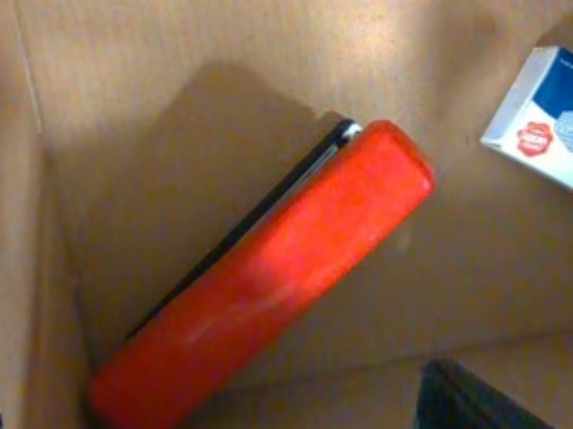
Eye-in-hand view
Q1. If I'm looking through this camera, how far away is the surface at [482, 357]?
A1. ~0.194 metres

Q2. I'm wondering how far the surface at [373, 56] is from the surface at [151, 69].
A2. ~0.063 metres

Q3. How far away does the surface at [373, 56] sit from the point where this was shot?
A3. ~0.177 metres

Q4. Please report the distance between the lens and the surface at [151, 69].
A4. ~0.171 metres

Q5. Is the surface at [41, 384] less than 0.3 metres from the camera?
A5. yes

